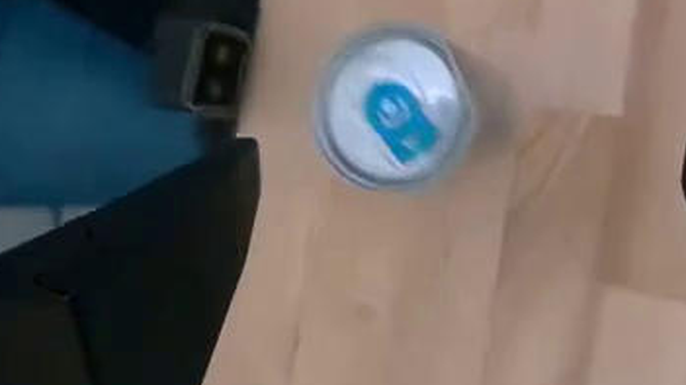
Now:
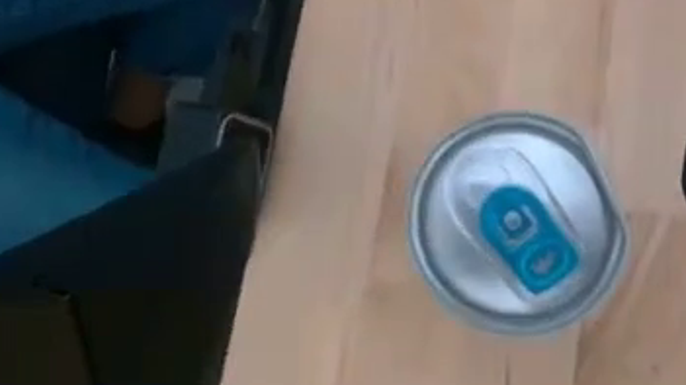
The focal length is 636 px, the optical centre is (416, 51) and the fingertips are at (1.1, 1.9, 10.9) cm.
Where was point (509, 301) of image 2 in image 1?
[385, 167]
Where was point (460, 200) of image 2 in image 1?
[352, 90]
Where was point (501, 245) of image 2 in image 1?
[380, 125]
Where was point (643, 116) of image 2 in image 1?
[572, 23]
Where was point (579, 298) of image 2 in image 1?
[436, 165]
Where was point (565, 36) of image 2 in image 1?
out of view
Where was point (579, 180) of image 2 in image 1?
[441, 78]
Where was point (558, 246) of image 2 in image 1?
[423, 127]
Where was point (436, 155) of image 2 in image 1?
[336, 57]
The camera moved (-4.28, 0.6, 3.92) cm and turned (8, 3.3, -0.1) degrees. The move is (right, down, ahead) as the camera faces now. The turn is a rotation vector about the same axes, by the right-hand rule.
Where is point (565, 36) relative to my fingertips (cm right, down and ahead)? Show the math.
Match in image 1: out of view, so can't triangulate
Depth by eye ≈ 28.4 cm
Right of the camera = (x - centre x) · depth / focal length = (565 - 416) · 28.4 / 636 = 6.7 cm
Down from the camera = (y - centre y) · depth / focal length = (36 - 51) · 28.4 / 636 = -0.7 cm
From the fingertips = (right, down, depth) - fingertips = (6.7, -0.7, 28.4) - (1.1, 1.9, 10.9) = (5.6, -2.6, 17.5) cm
Between the fingers? no
